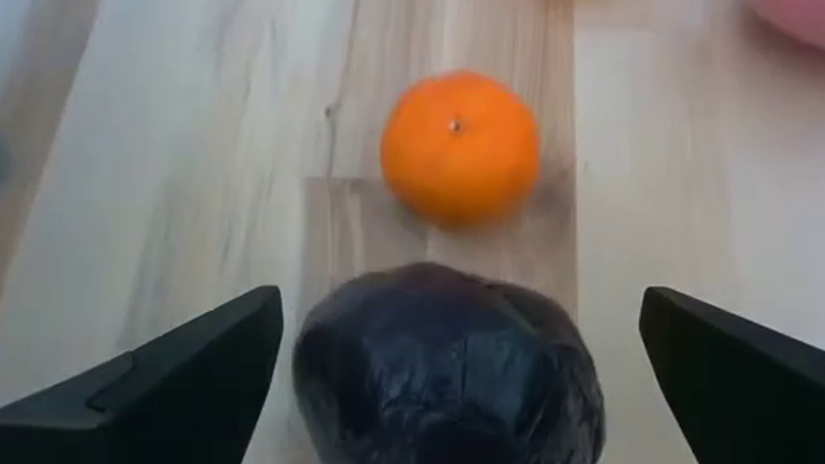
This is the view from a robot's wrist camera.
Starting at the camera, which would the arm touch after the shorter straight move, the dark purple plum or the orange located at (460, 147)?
The dark purple plum
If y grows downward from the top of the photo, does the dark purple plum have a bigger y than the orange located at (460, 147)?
Yes
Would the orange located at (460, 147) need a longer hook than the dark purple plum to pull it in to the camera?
Yes
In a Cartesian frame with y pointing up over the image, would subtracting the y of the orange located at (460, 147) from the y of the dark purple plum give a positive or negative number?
Negative
